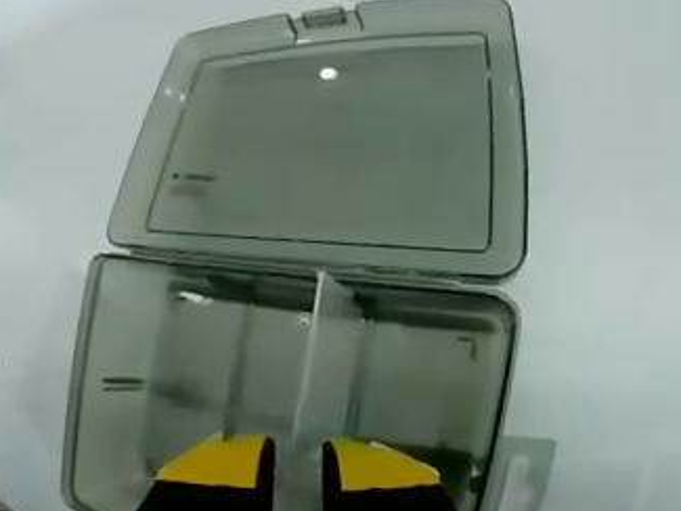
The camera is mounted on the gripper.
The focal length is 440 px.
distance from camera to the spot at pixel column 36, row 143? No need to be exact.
11 inches, roughly.

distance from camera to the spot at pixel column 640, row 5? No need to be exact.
6 inches, roughly.

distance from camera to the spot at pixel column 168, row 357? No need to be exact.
8 inches, roughly.

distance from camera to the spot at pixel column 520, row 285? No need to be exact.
6 inches, roughly.

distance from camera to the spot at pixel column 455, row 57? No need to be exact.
6 inches, roughly.

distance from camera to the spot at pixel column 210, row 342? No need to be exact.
8 inches, roughly.

